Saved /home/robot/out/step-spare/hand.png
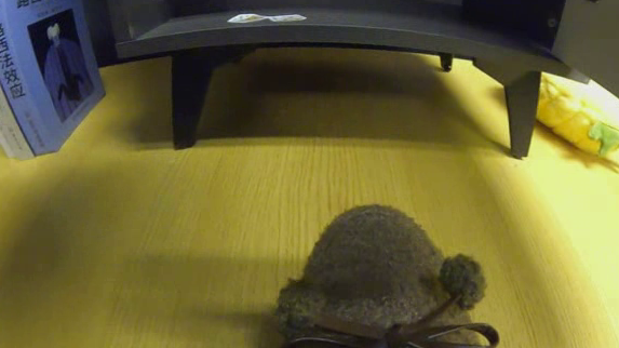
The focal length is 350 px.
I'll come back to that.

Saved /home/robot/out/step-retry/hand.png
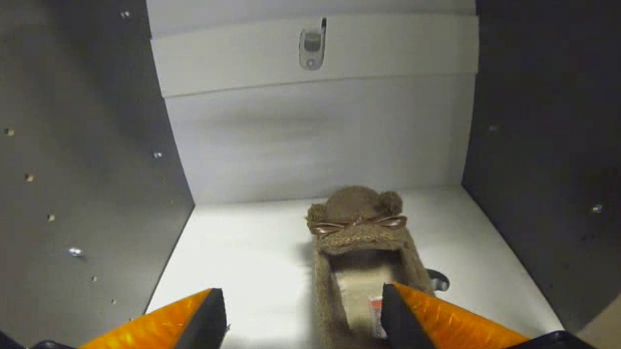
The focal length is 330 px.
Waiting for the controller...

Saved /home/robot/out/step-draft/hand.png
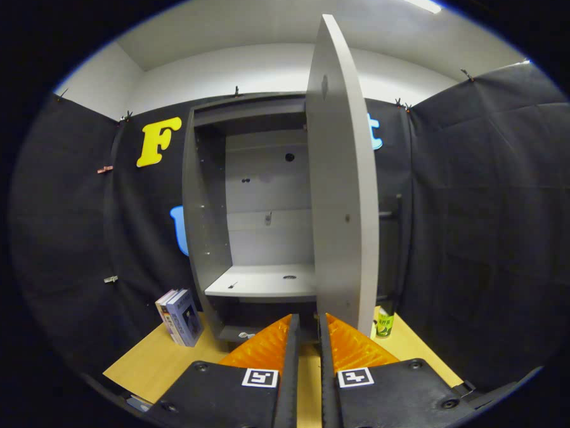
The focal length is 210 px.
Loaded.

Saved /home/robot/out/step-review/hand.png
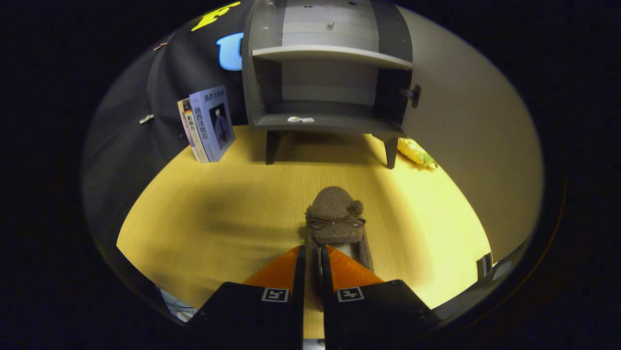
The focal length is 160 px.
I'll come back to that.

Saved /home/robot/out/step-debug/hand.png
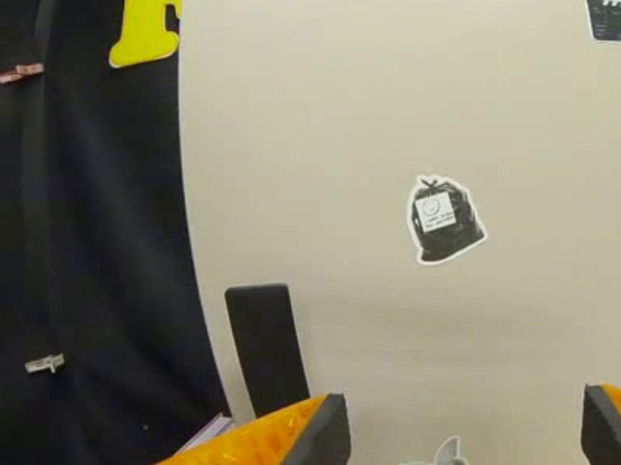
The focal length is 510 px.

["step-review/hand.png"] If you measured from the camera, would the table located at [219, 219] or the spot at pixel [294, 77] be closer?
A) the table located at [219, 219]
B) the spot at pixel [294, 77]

A

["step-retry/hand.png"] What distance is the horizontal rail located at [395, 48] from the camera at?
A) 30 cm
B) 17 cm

A

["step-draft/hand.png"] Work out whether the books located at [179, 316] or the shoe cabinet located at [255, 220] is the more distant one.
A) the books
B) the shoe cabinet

B

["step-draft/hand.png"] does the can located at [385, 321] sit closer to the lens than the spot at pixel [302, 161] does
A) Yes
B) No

A

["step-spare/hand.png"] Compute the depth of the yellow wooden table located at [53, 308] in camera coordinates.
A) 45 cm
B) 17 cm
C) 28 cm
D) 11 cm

B

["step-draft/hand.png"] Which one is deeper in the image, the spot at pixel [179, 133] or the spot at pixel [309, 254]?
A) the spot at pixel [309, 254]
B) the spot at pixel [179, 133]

B

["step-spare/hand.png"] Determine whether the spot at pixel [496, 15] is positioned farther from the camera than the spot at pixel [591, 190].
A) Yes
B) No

A

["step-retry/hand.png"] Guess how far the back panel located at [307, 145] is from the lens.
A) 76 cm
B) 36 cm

B

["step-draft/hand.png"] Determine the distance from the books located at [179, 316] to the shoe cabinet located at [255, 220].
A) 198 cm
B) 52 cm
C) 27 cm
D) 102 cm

B

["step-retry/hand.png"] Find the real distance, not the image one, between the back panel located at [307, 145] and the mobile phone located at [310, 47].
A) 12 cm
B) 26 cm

A

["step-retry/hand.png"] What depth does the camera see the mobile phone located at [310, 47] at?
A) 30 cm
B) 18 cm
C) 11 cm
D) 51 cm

A

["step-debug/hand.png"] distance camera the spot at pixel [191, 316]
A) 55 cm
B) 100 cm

B

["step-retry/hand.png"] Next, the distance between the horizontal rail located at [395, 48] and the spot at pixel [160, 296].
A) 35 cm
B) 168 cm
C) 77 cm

A

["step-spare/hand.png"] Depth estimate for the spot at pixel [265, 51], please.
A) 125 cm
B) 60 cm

B

